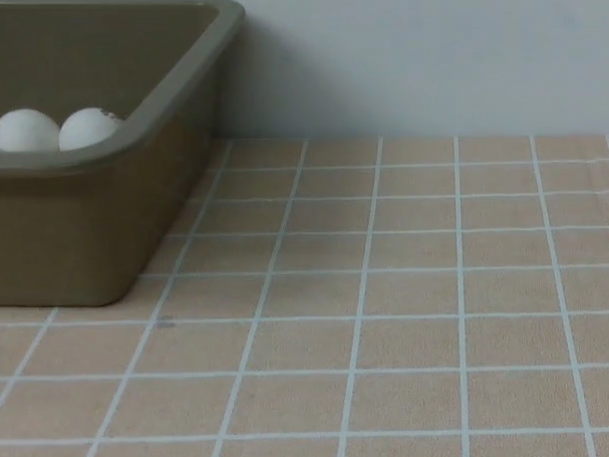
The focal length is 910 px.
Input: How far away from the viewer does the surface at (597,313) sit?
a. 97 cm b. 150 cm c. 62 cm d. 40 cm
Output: d. 40 cm
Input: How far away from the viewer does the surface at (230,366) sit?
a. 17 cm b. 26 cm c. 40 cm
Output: c. 40 cm
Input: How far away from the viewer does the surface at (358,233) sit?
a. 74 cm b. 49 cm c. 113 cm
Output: b. 49 cm
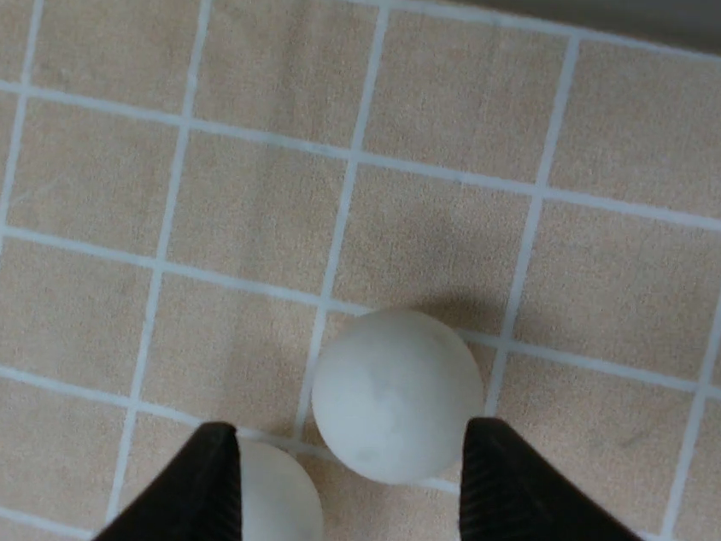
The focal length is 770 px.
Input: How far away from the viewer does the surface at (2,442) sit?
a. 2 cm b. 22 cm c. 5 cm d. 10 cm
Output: b. 22 cm
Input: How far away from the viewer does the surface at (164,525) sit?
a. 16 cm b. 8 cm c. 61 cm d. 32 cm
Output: b. 8 cm
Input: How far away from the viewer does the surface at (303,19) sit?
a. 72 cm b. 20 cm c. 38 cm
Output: b. 20 cm
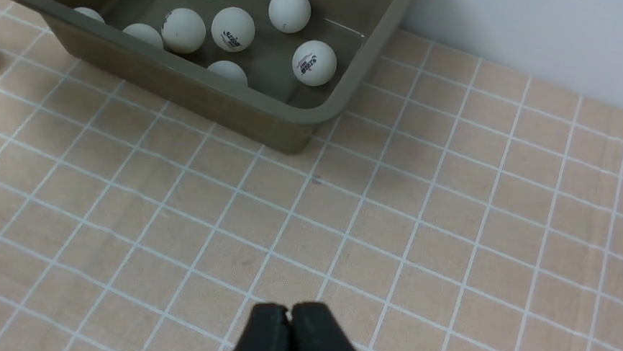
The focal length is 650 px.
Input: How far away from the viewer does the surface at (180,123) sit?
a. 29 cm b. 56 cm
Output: b. 56 cm
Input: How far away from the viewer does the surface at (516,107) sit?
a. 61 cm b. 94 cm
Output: a. 61 cm
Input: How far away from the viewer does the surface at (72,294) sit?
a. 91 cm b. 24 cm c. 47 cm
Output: c. 47 cm
